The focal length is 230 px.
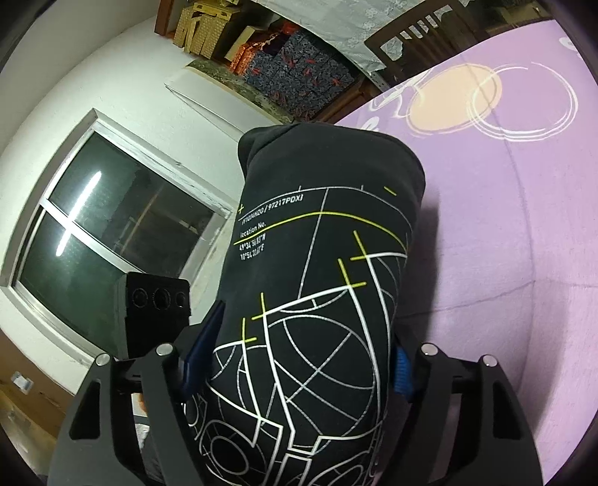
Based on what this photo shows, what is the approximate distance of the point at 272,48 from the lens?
36.01 inches

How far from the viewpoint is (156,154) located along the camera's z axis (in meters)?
0.989

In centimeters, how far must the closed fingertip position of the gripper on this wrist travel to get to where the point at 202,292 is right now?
105.8

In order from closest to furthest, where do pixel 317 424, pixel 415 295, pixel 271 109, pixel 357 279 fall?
1. pixel 317 424
2. pixel 357 279
3. pixel 415 295
4. pixel 271 109

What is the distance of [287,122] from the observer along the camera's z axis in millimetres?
1300

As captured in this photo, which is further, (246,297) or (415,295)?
(415,295)

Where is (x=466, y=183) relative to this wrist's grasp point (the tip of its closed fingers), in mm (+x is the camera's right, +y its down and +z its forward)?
(128, -83, 7)

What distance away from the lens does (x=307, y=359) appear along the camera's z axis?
0.070 meters

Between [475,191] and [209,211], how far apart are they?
1257 millimetres

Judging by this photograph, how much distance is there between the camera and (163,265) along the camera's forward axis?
3.547ft

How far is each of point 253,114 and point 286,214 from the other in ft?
4.429

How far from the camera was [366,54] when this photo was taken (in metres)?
0.614

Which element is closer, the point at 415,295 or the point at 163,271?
the point at 415,295

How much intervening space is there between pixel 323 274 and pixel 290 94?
53.86 inches

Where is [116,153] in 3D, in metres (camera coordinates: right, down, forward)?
(-1.014, -0.513, 0.919)

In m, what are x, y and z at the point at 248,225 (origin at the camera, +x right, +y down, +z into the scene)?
(-0.024, -0.010, 0.115)

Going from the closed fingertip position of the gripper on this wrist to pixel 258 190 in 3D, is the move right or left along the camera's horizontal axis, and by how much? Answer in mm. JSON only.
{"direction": "left", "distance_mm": 23}

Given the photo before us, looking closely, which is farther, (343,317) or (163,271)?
(163,271)

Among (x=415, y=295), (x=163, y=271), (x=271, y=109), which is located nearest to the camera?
(x=415, y=295)

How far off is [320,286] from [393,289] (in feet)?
0.107

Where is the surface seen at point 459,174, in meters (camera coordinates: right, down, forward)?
(0.130, -0.057, 0.145)

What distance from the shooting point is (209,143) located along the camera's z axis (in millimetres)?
1108

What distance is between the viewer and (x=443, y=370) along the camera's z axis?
2.34 inches

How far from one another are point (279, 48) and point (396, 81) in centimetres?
64.9

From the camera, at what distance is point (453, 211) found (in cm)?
13.8

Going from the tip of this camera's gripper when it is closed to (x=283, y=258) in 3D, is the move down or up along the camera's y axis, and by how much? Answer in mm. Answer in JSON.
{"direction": "up", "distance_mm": 31}

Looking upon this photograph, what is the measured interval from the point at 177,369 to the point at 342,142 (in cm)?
13.7
